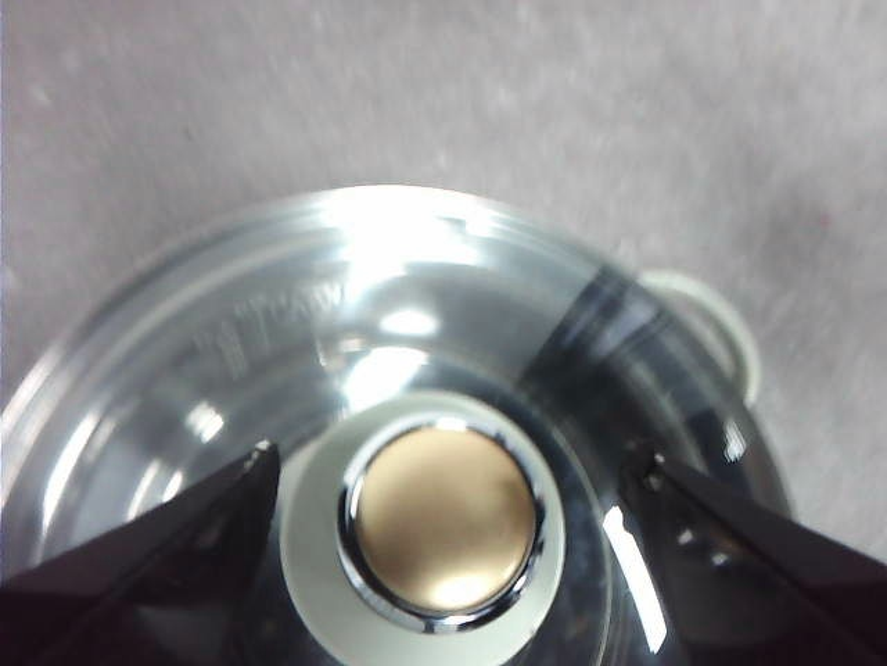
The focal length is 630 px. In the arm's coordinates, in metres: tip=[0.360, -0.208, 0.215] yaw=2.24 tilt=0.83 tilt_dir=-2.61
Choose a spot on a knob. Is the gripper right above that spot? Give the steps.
Knob: pixel (441, 534)
Where the gripper would land: (448, 470)
Gap right in the image ≈ -0.002 m
Gap up in the image ≈ -0.014 m
Image right, in the arm's axes = (cos(yaw), sin(yaw)) = (cos(2.24), sin(2.24)) = (-0.620, 0.784)
Image up, in the arm's axes = (-sin(yaw), cos(yaw)) = (-0.784, -0.620)
Move = gap right * image right + gap up * image up = -0.002 * (-0.620, 0.784) + (-0.014) * (-0.784, -0.620) = (0.012, 0.007) m
Goal = tip + move = (0.360, -0.208) + (0.012, 0.007) = (0.372, -0.201) m
Distance to move = sqrt(0.012^2 + 0.007^2) = 0.014 m
Lined up (within 0.02 m)? 0.014 < 0.02, so yes
